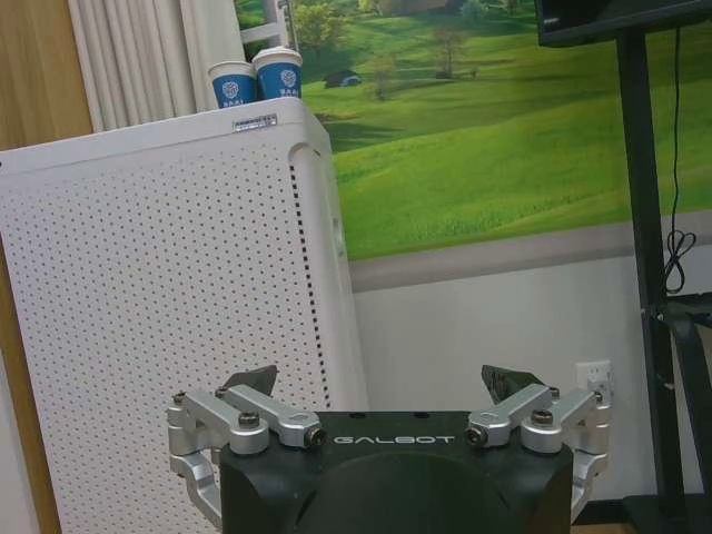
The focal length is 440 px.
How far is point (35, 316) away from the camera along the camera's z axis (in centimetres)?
74.1

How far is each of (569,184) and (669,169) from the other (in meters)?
0.23

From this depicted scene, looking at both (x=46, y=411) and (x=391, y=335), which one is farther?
(x=391, y=335)

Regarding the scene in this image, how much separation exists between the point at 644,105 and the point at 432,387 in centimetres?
81.1

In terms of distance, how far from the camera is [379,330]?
1.16 meters

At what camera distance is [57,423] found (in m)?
0.76

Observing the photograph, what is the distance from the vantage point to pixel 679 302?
100.6 cm

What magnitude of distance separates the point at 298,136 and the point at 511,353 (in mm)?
788

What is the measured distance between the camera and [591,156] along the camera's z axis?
105.4 cm

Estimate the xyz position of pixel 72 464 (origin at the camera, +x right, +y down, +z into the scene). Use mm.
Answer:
(-498, 331, 766)

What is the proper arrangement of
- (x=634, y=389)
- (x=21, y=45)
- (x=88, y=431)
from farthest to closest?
(x=634, y=389) > (x=21, y=45) > (x=88, y=431)

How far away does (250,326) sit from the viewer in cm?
69.6

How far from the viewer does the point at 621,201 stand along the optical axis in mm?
1057

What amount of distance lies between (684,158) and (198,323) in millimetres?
1138

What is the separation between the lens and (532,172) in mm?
1075

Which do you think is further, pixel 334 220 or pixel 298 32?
pixel 298 32

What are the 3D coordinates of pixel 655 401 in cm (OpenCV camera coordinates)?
(67.5, 28.3, 98.3)

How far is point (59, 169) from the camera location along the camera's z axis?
2.323ft

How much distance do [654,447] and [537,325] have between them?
1.229 ft

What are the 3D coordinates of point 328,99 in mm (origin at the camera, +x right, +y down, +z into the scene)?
(-72, -448, 1113)

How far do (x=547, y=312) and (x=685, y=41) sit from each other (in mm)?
697

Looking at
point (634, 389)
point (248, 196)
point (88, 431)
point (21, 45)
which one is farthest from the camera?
point (634, 389)

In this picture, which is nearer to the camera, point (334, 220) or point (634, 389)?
point (334, 220)
